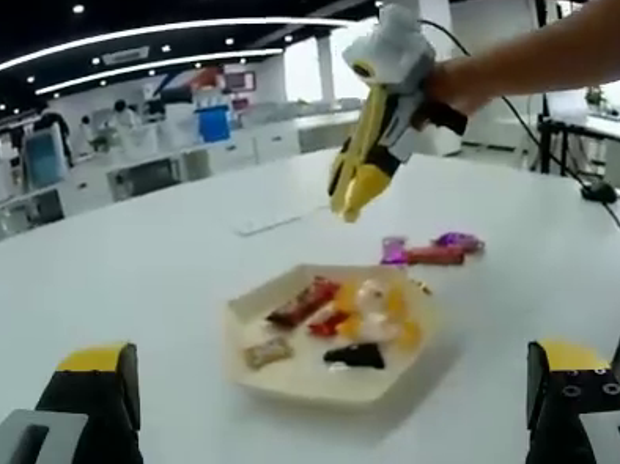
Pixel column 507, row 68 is 25.2 cm above the work surface.
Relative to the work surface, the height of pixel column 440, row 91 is 22.7 cm.
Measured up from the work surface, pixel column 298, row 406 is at 0.0 cm.
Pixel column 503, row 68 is 25.2 cm above the work surface.
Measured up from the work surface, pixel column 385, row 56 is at 26.5 cm.
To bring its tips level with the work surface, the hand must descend 14.1 cm.
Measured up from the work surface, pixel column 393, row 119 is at 20.1 cm.
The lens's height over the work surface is 22.8 cm.
